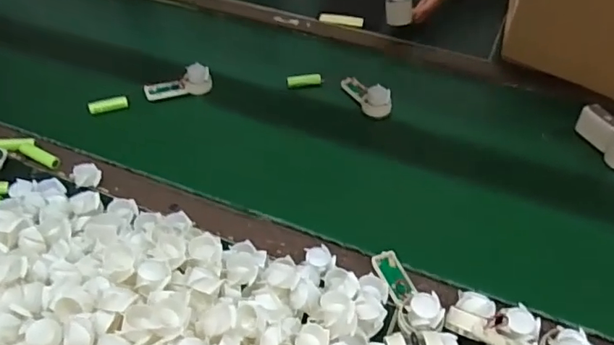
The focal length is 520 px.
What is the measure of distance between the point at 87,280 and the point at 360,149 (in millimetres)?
459

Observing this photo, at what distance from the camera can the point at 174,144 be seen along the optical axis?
0.691 m

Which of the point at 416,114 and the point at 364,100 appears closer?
the point at 364,100

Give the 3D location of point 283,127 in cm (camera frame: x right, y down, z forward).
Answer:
(-3.4, -6.5, 75.3)

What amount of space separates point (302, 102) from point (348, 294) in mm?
385

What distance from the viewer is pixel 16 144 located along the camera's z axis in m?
0.616

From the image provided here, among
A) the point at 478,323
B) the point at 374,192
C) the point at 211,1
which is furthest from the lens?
the point at 211,1

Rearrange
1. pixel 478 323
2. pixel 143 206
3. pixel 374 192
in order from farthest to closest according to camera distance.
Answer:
pixel 374 192 > pixel 143 206 > pixel 478 323

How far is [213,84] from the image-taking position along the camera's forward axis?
2.487ft

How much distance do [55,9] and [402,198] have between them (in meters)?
0.718

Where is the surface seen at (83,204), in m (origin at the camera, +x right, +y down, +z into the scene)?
(-0.226, 0.032, 0.529)

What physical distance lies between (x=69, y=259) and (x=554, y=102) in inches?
27.06

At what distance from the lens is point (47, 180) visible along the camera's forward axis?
567mm

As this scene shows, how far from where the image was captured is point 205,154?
69.3 cm

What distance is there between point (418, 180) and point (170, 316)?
0.500 m

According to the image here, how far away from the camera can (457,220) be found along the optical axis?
2.621 ft

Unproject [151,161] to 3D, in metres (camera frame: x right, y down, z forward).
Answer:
(-0.198, -0.014, 0.666)

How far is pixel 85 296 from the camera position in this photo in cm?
40.3

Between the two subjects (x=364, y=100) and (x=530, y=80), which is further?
(x=530, y=80)

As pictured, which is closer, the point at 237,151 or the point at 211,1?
the point at 237,151

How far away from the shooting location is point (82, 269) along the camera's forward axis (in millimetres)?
441

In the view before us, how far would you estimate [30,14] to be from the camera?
939 mm

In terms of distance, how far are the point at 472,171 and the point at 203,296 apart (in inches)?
19.83
